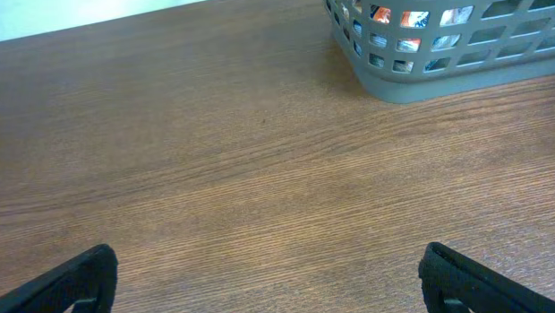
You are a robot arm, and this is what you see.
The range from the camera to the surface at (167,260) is 22.3 centimetres.
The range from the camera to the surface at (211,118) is 32.2 centimetres.
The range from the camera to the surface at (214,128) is 31.1 centimetres.
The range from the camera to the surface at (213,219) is 24.2 centimetres.
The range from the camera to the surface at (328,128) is 29.3 centimetres.
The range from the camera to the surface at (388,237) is 21.6 centimetres.
